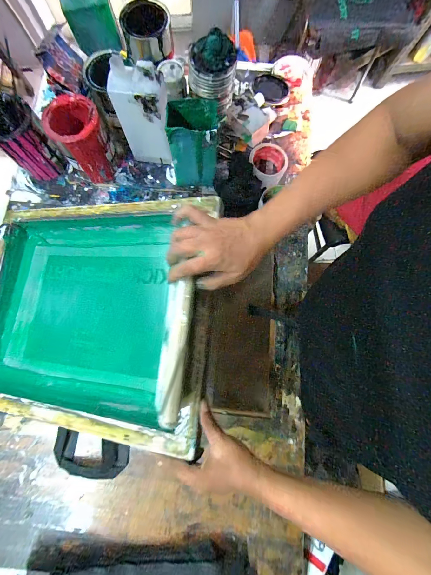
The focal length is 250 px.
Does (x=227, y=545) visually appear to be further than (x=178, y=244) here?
Yes

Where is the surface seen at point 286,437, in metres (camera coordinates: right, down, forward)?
(0.147, 0.310, 0.548)

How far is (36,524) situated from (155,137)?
835mm

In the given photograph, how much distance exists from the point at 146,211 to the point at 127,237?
3.04 inches

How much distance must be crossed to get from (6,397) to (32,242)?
12.72 inches

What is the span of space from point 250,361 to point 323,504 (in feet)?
0.898

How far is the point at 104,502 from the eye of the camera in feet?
1.701

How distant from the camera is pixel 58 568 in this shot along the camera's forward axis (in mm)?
496

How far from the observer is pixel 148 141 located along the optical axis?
0.563m

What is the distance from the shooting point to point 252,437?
0.549 meters

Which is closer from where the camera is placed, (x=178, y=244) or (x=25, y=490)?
(x=178, y=244)

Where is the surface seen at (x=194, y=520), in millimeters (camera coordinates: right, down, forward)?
(-41, 453, 514)

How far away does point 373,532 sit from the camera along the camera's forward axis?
0.316 meters

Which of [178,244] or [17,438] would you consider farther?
[17,438]

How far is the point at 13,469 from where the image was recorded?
0.530 m

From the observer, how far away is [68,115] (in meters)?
0.501

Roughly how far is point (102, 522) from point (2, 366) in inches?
14.33

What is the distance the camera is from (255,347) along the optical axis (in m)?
0.587

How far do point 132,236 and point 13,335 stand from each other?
0.331 m

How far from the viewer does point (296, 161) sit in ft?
2.122

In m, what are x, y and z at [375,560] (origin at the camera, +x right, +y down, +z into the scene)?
(0.174, 0.298, 0.296)
